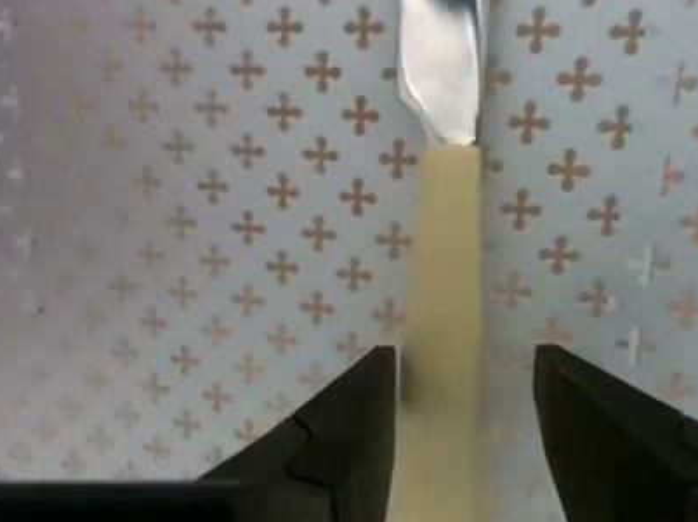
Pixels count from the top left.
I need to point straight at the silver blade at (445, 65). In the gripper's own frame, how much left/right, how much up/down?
0.4 cm to the left, then 5.5 cm up
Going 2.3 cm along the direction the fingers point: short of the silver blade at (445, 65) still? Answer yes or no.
no
